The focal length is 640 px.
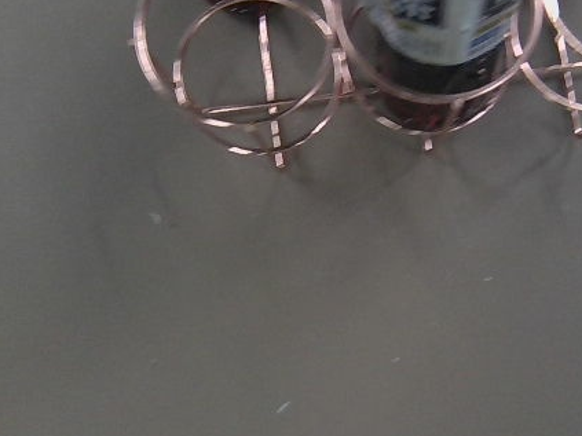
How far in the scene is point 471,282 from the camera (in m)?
0.37

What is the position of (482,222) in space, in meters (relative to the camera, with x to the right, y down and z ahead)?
(0.113, 0.002, 0.373)

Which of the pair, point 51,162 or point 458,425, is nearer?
point 458,425

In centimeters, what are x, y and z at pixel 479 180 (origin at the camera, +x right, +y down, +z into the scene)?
(11.2, -2.2, 37.5)

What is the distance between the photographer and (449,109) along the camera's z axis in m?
0.35

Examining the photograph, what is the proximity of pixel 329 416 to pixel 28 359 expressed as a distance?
186 mm

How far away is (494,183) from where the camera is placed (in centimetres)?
37.4

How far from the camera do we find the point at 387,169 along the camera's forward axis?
0.38 metres

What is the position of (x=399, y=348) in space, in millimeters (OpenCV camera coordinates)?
(64, 77, 371)

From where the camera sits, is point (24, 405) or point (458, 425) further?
point (24, 405)

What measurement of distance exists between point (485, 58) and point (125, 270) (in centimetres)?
23.8

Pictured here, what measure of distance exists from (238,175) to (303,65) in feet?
0.26

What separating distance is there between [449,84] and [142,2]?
203 millimetres

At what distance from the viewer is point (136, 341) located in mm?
388

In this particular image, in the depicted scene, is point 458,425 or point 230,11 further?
point 230,11

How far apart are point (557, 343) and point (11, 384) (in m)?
0.33

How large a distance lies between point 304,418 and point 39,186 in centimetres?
21.6

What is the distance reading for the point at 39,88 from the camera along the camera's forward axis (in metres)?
0.41

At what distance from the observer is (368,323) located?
375mm

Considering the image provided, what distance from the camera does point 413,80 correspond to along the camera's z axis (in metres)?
0.32

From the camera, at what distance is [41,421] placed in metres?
0.39
